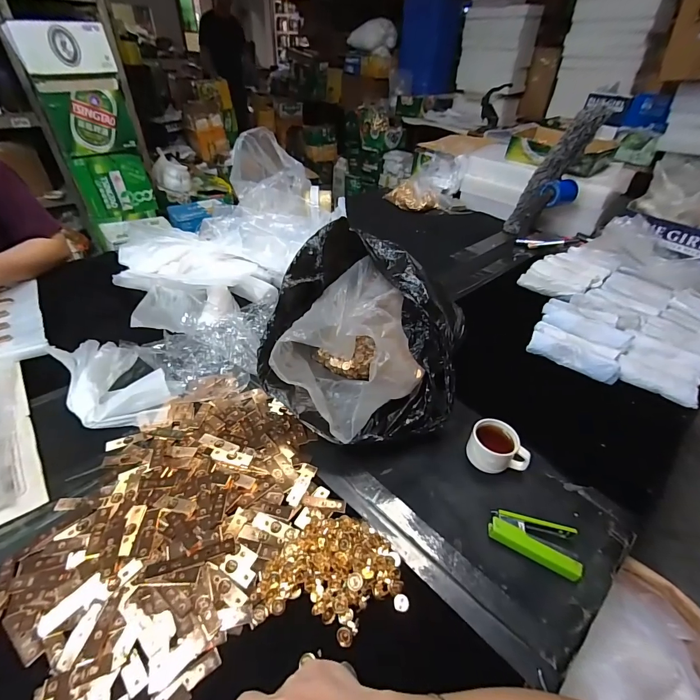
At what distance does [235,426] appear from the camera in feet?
1.782

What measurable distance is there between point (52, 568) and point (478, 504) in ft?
1.667

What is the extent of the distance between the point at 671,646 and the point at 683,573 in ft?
2.143

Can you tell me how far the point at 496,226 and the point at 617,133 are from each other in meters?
1.348

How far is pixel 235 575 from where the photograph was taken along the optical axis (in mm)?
394

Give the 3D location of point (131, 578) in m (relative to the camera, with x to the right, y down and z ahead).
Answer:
(-0.238, 0.248, 0.382)

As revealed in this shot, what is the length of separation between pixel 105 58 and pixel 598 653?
2.157 m

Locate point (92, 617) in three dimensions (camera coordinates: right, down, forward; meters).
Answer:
(-0.262, 0.273, 0.358)

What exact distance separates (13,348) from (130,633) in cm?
55.3

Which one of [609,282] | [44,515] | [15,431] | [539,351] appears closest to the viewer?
[44,515]

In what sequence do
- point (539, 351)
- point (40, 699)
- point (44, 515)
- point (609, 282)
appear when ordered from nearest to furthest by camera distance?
1. point (40, 699)
2. point (44, 515)
3. point (539, 351)
4. point (609, 282)

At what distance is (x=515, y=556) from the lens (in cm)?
42.2

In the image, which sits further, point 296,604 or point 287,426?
point 287,426

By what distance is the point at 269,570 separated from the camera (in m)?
0.397

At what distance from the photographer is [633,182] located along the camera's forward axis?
117.1 cm

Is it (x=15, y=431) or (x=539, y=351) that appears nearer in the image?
(x=15, y=431)

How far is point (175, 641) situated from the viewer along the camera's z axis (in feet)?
1.143

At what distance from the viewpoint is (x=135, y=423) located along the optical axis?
539 millimetres

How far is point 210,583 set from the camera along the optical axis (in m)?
0.385

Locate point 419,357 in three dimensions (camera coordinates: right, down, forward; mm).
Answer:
(104, 11, 527)

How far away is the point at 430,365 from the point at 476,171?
1.044m

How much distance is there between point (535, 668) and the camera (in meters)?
0.346

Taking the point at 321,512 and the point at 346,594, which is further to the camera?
the point at 321,512
